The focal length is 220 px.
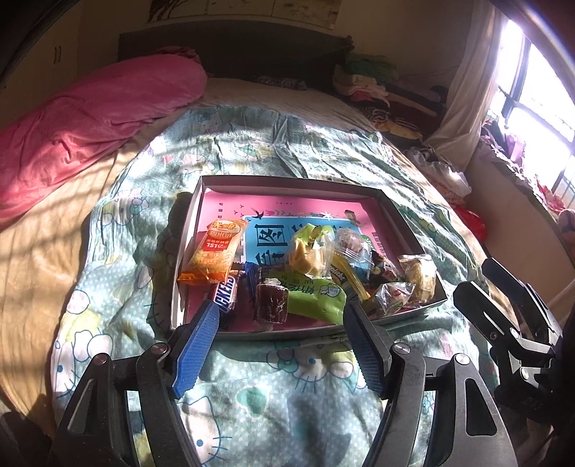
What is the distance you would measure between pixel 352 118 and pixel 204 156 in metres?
0.83

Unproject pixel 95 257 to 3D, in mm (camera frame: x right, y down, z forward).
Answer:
(-236, 14, 205)

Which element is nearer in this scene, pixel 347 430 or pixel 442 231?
pixel 347 430

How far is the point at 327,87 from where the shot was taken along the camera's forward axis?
5.066 feet

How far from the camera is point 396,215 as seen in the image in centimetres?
32.7

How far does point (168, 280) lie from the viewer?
205 mm

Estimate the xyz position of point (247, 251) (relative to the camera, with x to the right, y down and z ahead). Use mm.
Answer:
(-41, 6, 257)

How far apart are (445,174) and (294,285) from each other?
143.2 cm

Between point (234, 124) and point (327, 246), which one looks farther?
point (234, 124)

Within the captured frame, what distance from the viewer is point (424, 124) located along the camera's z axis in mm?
1338

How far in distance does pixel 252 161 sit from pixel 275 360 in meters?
0.36

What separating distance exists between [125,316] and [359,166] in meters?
0.55

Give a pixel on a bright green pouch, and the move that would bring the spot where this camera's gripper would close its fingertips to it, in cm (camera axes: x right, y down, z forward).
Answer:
(316, 296), offset (2.9, 0.9, 5.7)

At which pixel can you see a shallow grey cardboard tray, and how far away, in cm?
(288,181), 33.2 cm

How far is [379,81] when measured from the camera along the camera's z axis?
1.24 m

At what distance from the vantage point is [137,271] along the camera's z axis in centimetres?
21.6

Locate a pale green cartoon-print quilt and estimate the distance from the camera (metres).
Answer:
[252, 144], 0.459 metres

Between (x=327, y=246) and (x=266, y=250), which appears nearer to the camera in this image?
(x=327, y=246)

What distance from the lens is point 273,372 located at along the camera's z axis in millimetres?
175

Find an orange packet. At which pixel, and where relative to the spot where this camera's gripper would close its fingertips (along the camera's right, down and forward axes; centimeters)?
[216, 252], offset (-6.2, -2.9, 7.0)

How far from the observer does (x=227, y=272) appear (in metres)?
0.19
